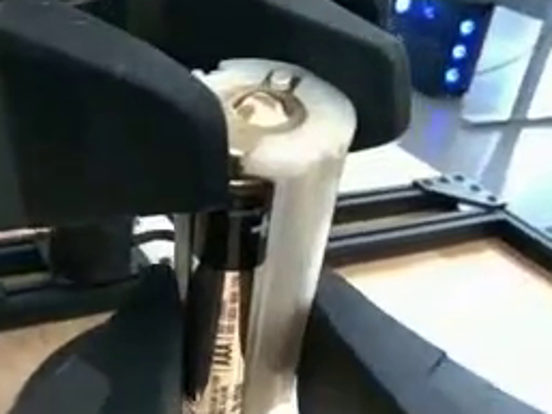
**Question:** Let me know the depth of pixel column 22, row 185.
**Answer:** 3.5 in.

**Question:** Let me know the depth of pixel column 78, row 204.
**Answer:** 3.3 in.

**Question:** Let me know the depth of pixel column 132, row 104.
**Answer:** 2.9 in.

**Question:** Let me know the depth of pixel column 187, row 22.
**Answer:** 4.1 in.

